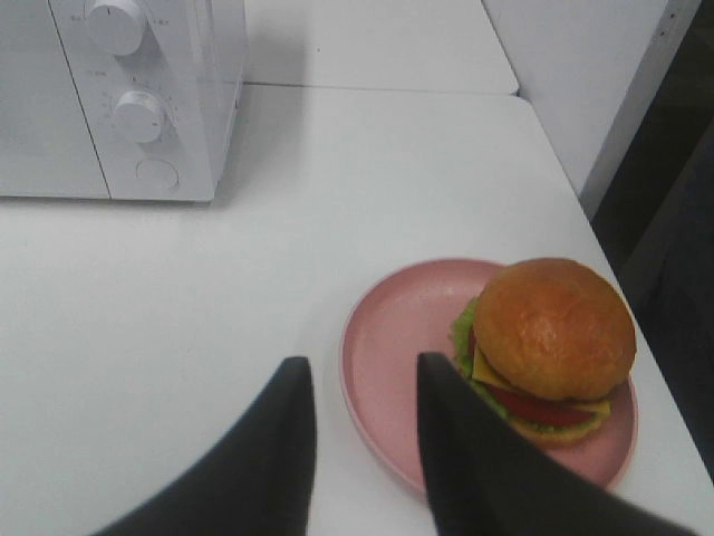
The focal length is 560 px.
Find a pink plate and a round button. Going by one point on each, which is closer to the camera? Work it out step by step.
Pink plate: pixel (403, 318), depth ~ 45.1 cm
Round button: pixel (117, 22), depth ~ 38.3 cm
Comparison: 38.3 < 45.1
Answer: round button
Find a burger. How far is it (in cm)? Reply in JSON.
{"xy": [543, 341], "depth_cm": 34.0}
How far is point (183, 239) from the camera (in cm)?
50.9
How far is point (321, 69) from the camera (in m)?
0.741
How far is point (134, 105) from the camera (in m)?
0.427
